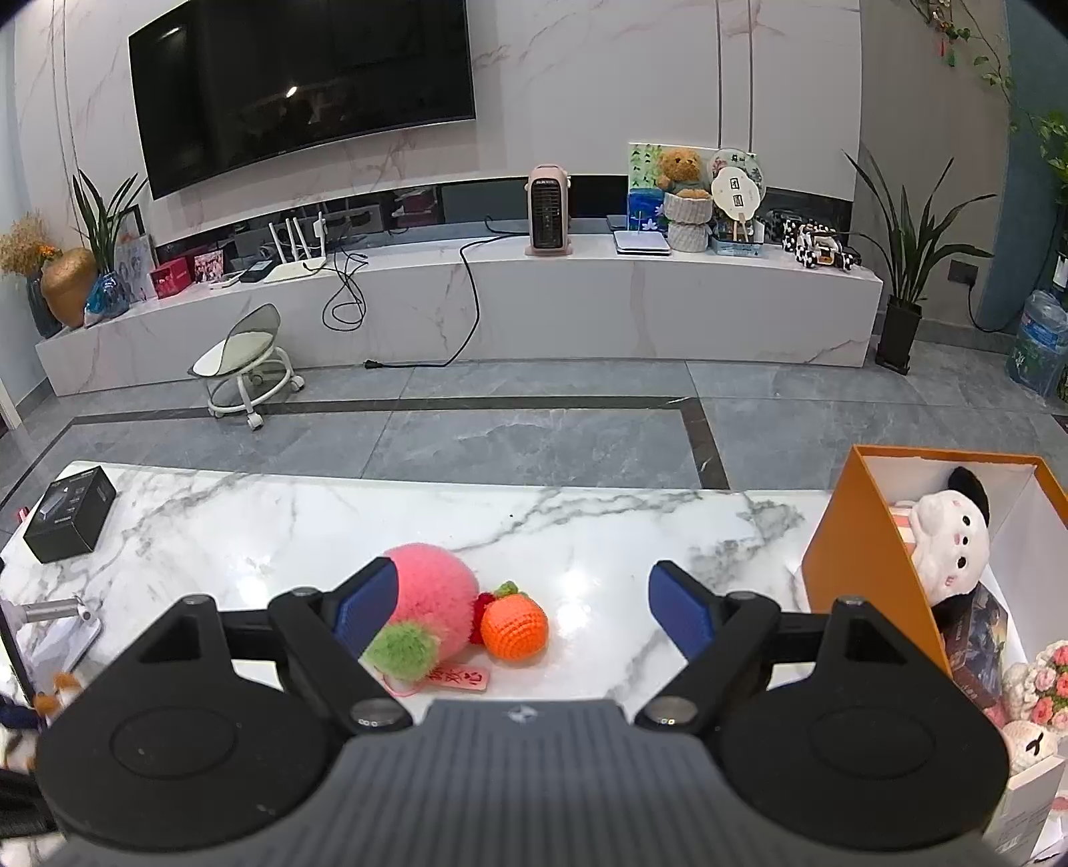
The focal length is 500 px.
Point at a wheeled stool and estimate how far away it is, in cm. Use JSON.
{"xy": [244, 367], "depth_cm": 120.8}
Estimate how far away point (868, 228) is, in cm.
127.7
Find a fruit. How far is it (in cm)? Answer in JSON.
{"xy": [514, 627], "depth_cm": 28.6}
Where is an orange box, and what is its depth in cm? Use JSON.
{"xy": [862, 554], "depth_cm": 24.5}
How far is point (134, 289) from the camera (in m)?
1.505
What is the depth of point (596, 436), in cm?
113.5
